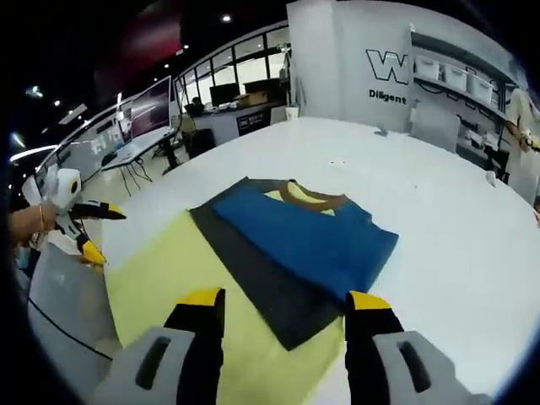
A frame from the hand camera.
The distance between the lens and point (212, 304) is 3.2 inches.
